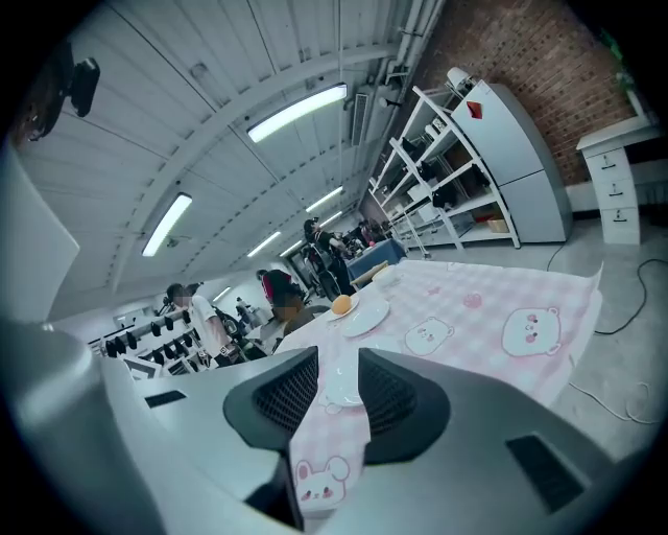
Camera distance of the orange bun at (341, 304)? Use a full sentence.
Along the camera's viewing axis, the orange bun at (341, 304) is 0.57 m out.
Is the surface at (303, 137) more in the foreground than the surface at (372, 302)? Return a boolean.
False
From where this photo was taken, how far away is the surface at (355, 269)? Use a full sentence.
The distance from the camera to the surface at (355, 269) is 1.71 m.
Depth-wise, the surface at (354, 162) or the surface at (350, 135): which comes first? Use a full sentence.
In this photo, of the surface at (354, 162) and the surface at (350, 135), the one closer to the camera is the surface at (350, 135).
If I'm looking through this camera, how far away is the surface at (220, 149)? Use a full sentence.
The estimated depth of the surface at (220, 149) from the camera is 1.43 m.
please estimate depth for the surface at (392, 132)
Use a full sentence.
Along the camera's viewing axis, the surface at (392, 132) is 2.46 m out.
